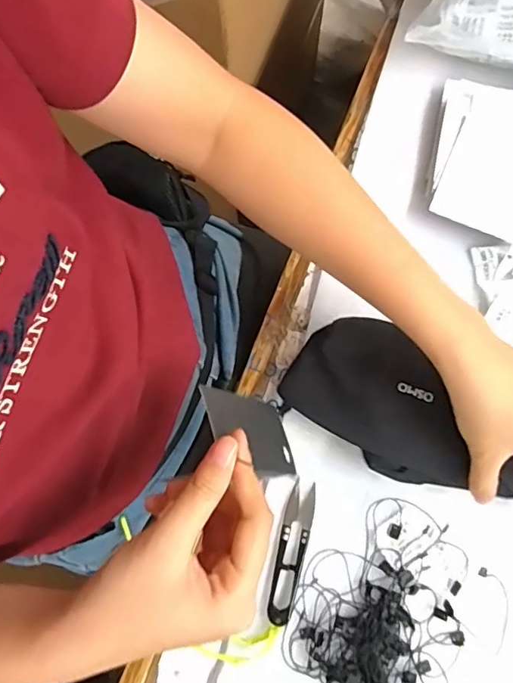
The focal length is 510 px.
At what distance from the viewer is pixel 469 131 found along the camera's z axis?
0.445 metres

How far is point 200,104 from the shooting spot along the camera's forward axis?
0.973 ft

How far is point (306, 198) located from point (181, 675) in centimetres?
36.5

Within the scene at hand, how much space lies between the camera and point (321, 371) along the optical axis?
397 millimetres

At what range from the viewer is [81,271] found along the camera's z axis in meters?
0.300

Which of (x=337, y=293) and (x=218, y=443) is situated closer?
(x=218, y=443)

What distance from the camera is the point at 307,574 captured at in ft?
1.320

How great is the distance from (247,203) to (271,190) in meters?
0.022

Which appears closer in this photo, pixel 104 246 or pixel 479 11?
pixel 104 246

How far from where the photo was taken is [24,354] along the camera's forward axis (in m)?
0.283

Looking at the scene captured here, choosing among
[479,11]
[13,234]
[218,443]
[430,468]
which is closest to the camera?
[13,234]

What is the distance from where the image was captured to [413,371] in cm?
38.4

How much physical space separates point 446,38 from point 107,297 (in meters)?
0.367

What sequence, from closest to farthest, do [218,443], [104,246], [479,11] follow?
1. [218,443]
2. [104,246]
3. [479,11]

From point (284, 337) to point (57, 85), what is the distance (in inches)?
10.40

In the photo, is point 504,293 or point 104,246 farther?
point 504,293

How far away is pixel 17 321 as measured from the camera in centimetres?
24.9

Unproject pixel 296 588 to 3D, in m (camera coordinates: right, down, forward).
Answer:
(0.031, 0.188, 0.400)

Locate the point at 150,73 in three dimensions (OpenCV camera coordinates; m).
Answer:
(-0.056, -0.143, 0.267)

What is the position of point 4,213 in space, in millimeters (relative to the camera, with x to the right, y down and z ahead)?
(-109, -56, 219)

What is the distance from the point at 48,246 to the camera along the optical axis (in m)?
0.252

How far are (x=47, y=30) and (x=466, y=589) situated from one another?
44.7 cm

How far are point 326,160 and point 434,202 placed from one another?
15.4cm
